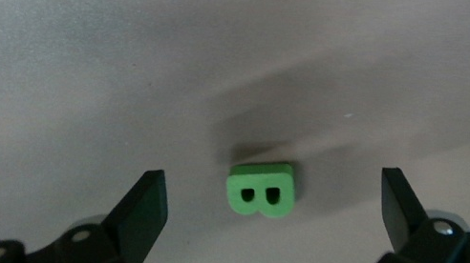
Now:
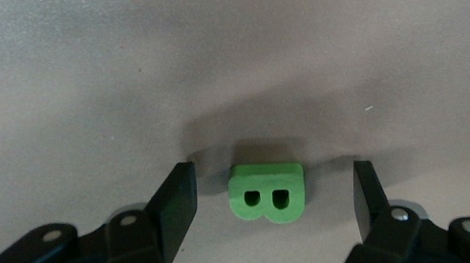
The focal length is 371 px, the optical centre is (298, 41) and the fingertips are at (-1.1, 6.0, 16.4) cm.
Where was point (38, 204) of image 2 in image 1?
[64, 201]
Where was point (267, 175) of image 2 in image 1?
[261, 175]
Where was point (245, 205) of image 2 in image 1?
[242, 201]
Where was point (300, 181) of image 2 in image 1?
[290, 180]
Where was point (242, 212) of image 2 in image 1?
[239, 207]
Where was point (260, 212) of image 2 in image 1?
[255, 208]
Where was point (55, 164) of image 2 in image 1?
[78, 166]
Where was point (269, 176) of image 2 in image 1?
[262, 175]
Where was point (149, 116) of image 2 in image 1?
[158, 124]
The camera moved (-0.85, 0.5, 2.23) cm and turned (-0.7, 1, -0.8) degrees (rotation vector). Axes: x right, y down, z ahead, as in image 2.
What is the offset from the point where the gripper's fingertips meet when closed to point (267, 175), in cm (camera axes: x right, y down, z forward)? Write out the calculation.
In image 1: (261, 175)
Lens distortion: small
Corrected for the turn = (261, 175) rotated by (0.7, -1, 0.8) degrees = (253, 170)
Parallax in x = 253 - 267 = -14 px
Pixels from centre = 253 - 298 = -45 px
Depth = (focal length * move right - pixels from centre * move ahead) / parallax = (371 * (-0.85) - (-45) * 2.23) / (-14) = (-315.35 - (-100.35)) / (-14) = -215 / (-14) = 15.4 cm
Right of the camera = (x - centre x) * depth / focal length = (267 - 298) * 15.4 / 371 = -1.3 cm
Down from the camera = (y - centre y) * depth / focal length = (175 - 41) * 15.4 / 371 = 5.6 cm
Offset = (right, down, depth) - fingertips = (-1.3, 5.6, 15.4) - (-1.1, 6.0, 16.4) = (-0.2, -0.4, -1.0) cm
Is that point where the fingertips would close? yes
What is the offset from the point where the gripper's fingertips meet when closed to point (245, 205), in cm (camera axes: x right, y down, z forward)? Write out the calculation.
In image 1: (242, 201)
Lens distortion: small
Corrected for the turn = (242, 201) rotated by (0.7, -1, 0.8) degrees = (233, 195)
Parallax in x = 233 - 245 = -12 px
Pixels from centre = 233 - 298 = -65 px
Depth = (focal length * move right - pixels from centre * move ahead) / parallax = (371 * (-0.85) - (-65) * 2.23) / (-12) = (-315.35 - (-144.95)) / (-12) = -170.4 / (-12) = 14.2 cm
Right of the camera = (x - centre x) * depth / focal length = (245 - 298) * 14.2 / 371 = -2.0 cm
Down from the camera = (y - centre y) * depth / focal length = (205 - 41) * 14.2 / 371 = 6.3 cm
Offset = (right, down, depth) - fingertips = (-2.0, 6.3, 14.2) - (-1.1, 6.0, 16.4) = (-0.9, 0.3, -2.2) cm
Is that point where the fingertips would close? yes
